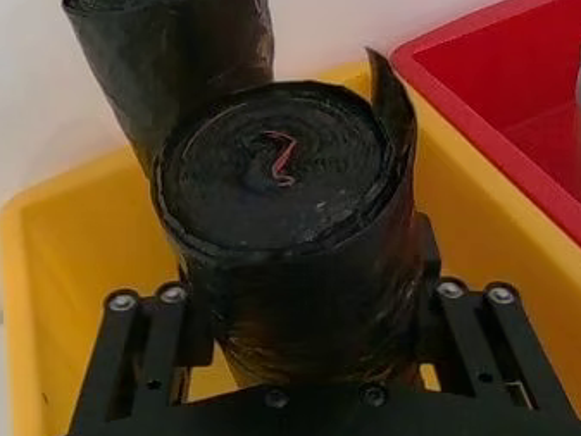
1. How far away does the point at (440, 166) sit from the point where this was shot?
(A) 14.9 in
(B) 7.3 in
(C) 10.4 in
C
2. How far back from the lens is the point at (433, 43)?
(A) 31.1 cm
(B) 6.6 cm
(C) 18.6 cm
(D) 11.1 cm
A
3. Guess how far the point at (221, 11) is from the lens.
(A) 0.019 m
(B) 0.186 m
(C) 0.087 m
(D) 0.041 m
B
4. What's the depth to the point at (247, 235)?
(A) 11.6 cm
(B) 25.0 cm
A
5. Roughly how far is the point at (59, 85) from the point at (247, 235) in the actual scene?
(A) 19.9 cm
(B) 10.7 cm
A
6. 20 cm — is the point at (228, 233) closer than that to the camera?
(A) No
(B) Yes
B
